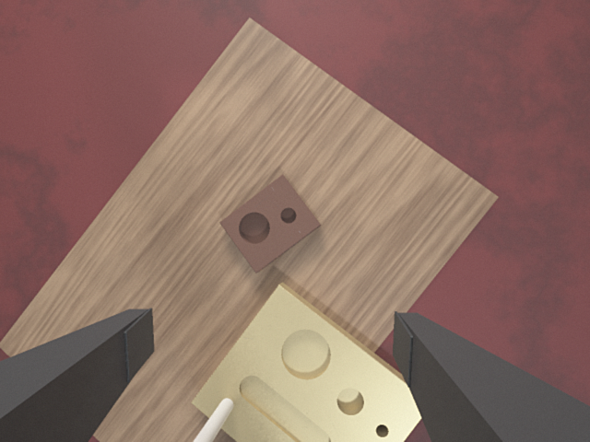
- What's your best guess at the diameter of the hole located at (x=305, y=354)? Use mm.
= 37
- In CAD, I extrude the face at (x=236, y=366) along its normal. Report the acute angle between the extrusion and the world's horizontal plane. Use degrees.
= 90
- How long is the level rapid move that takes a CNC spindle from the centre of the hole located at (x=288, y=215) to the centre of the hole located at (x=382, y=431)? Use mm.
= 173
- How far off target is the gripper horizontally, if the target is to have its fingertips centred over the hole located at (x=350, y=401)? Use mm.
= 93
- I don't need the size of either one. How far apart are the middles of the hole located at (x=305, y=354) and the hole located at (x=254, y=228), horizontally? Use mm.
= 104
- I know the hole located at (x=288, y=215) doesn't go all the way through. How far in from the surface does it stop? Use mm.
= 6
